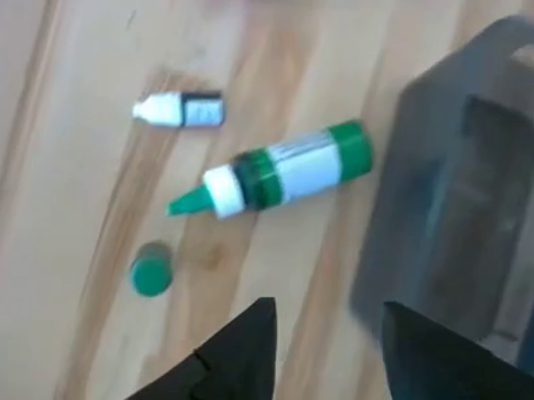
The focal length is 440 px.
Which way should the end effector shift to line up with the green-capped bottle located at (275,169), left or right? left
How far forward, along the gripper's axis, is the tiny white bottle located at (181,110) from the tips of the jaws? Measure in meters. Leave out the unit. 0.150
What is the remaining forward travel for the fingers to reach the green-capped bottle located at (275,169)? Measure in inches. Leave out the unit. 5.5
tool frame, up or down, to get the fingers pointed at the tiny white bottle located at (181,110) up
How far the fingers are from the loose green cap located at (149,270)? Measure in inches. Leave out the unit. 5.2
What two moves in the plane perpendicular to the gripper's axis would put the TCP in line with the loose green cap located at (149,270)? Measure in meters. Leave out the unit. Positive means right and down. -0.081, 0.031
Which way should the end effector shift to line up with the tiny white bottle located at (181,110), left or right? left
